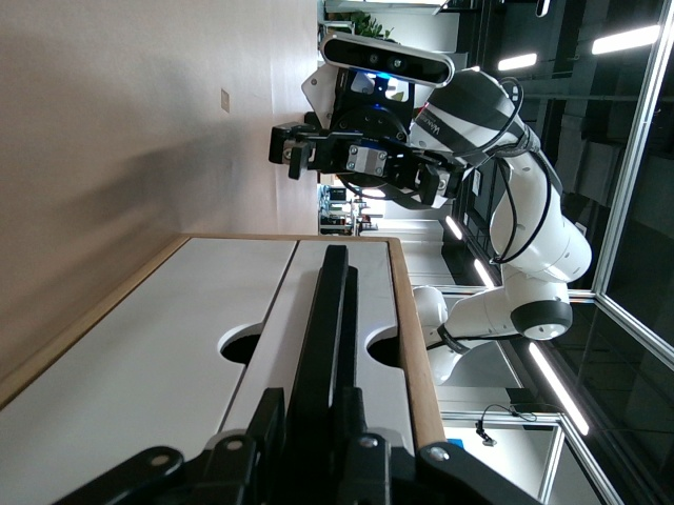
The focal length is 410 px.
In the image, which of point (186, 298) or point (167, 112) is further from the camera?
point (167, 112)

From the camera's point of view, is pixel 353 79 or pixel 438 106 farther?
pixel 438 106

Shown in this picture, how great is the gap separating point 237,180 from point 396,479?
19.76 inches

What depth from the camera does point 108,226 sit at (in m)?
0.273

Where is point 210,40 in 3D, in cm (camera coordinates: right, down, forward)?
(-14.1, -23.5, 43.8)

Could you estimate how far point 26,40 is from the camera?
20.1cm

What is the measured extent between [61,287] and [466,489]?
236 millimetres

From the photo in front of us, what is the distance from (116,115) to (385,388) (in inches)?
9.84

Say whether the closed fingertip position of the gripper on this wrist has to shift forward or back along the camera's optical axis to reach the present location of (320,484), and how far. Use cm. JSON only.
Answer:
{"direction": "back", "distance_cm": 2.3}

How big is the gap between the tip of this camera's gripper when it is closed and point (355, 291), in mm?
105

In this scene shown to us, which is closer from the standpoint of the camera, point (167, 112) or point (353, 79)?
point (167, 112)

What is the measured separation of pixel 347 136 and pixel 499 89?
0.204 meters

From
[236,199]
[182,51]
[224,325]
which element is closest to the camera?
[224,325]

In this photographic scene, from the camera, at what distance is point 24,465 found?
0.160 metres

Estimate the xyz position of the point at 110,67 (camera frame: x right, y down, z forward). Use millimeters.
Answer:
(-152, -125, 267)

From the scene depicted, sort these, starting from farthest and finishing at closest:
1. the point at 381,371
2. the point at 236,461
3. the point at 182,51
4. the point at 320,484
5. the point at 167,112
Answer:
1. the point at 182,51
2. the point at 167,112
3. the point at 381,371
4. the point at 320,484
5. the point at 236,461

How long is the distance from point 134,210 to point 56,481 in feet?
0.645

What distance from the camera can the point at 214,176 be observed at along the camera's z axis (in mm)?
467

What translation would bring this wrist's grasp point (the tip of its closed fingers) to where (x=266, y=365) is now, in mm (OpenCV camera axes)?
(-28, -6, 48)

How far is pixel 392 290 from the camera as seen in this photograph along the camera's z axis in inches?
11.23

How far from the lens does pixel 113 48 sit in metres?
0.269

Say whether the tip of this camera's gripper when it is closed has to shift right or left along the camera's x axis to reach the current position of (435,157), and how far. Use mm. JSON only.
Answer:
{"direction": "right", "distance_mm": 102}

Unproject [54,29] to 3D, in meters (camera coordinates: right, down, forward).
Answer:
(-0.154, -0.122, 0.218)

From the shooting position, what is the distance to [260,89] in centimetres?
66.5

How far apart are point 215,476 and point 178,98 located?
354 mm

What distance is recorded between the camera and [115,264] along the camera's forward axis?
0.931ft

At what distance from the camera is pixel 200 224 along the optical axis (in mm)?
432
